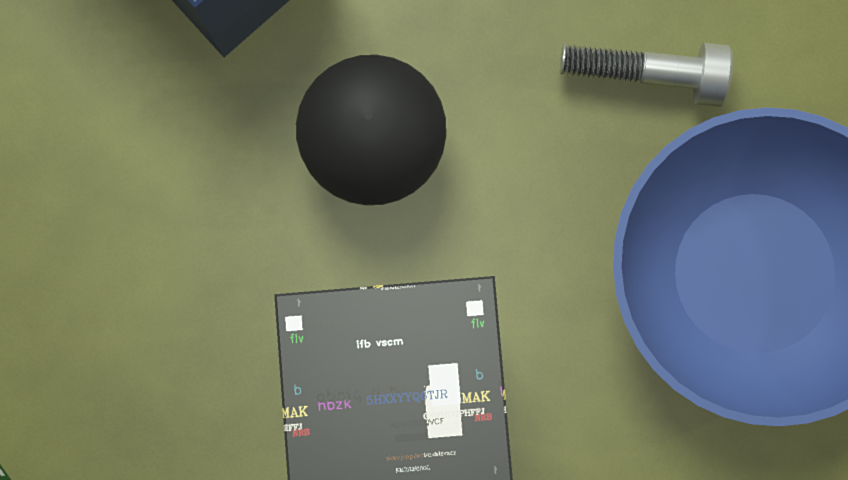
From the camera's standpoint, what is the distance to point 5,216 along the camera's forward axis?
1.908 feet

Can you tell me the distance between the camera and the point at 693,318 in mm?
572

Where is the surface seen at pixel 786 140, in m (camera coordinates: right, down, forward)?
(0.131, -0.036, 0.562)

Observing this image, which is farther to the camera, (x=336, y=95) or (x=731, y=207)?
(x=731, y=207)

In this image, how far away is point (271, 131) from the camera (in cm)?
58.5

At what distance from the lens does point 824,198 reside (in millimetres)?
571

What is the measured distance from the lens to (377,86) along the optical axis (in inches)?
21.02

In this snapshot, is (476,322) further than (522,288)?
No

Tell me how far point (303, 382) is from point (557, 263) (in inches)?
6.23

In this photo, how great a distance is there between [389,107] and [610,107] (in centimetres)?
9.8

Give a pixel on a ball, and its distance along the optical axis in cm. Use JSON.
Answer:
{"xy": [371, 129], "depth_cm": 53.0}

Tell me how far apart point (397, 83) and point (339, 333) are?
0.393 ft

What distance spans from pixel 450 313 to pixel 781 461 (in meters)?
0.182

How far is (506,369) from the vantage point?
22.60 inches

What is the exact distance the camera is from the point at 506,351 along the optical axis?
575mm

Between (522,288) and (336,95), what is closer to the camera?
(336,95)

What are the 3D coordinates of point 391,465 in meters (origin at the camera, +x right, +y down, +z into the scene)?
(-0.009, 0.065, 0.446)

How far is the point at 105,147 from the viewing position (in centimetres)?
58.4
